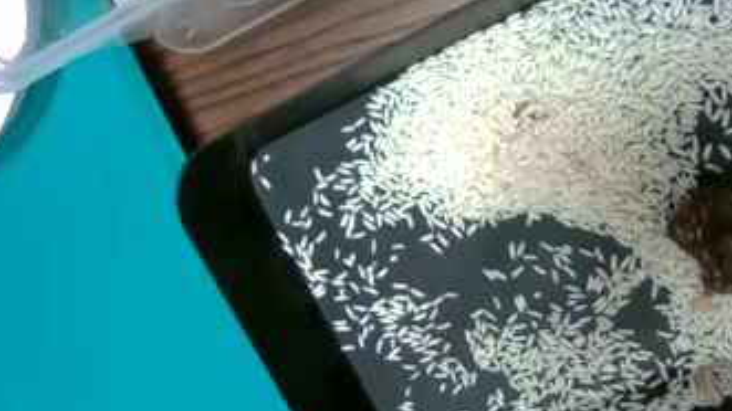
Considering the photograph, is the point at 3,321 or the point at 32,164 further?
the point at 3,321

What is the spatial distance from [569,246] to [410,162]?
0.069 meters

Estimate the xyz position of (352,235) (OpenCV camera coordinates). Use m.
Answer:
(-0.005, 0.012, 0.295)

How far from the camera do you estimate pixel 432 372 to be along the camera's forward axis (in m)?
0.303

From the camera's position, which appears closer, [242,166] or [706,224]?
[706,224]

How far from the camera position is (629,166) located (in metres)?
0.255

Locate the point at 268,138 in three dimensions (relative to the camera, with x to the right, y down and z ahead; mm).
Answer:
(-38, -27, 293)

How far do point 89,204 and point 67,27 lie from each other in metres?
0.076

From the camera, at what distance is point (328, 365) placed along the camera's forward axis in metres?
0.309

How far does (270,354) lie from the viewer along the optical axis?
0.287 metres

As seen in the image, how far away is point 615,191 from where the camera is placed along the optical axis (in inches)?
10.16

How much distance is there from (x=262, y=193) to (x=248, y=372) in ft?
0.284

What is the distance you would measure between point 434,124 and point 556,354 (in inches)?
4.14

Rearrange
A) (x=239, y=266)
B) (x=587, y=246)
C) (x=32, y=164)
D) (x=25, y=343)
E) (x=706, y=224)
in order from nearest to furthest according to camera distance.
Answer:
1. (x=706, y=224)
2. (x=587, y=246)
3. (x=239, y=266)
4. (x=32, y=164)
5. (x=25, y=343)

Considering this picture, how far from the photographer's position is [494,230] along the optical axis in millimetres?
277

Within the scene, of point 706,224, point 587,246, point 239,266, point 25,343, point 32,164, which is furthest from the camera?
point 25,343

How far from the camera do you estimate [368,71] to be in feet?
0.900

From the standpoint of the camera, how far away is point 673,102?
0.245 meters

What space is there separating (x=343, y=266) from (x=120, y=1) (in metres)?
0.134

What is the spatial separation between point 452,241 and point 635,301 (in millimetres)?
75

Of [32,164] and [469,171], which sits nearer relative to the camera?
[469,171]

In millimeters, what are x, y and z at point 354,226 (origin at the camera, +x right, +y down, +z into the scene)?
(-4, 9, 294)

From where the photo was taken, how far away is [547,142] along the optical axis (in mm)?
259
